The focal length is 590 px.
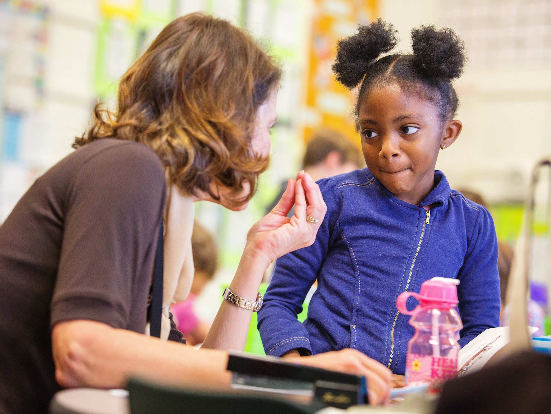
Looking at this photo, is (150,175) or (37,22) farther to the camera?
(37,22)

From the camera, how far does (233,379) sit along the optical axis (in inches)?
28.9

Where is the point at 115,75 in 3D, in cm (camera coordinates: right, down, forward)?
(-93, -77, 344)

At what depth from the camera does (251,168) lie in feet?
3.60

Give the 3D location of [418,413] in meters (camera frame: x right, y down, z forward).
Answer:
(0.17, 0.24, 0.68)

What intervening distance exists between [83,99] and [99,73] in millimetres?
183

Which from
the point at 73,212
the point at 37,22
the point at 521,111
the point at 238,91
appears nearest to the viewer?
the point at 73,212

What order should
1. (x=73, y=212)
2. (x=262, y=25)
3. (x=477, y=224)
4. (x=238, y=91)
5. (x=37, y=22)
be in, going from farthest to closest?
(x=262, y=25) → (x=37, y=22) → (x=477, y=224) → (x=238, y=91) → (x=73, y=212)

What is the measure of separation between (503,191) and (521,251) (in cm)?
502

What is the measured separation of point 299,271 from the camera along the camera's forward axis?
4.29 ft

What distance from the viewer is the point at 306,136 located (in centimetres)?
475

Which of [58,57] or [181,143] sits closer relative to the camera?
[181,143]

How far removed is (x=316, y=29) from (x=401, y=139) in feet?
12.4

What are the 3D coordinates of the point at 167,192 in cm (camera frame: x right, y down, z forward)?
(-19, -2, 102)

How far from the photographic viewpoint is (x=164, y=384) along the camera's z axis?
658 mm

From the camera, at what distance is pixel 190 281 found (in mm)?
1180

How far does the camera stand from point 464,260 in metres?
1.31

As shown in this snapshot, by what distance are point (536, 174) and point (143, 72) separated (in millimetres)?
692

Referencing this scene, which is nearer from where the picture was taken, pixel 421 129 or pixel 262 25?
pixel 421 129

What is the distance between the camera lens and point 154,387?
0.61 meters

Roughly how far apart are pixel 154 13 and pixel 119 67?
0.44m

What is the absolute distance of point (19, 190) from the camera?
3.11 m

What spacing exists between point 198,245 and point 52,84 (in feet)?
3.84
